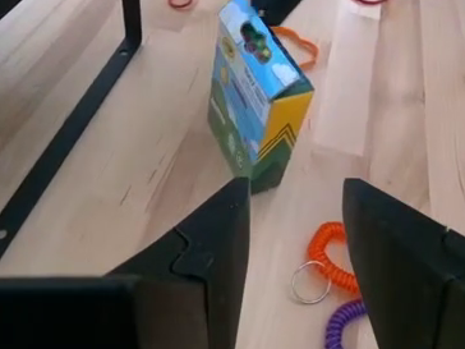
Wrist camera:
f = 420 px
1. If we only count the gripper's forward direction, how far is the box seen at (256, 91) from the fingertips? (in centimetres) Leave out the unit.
11.6
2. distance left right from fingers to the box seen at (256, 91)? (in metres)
0.013 to the left
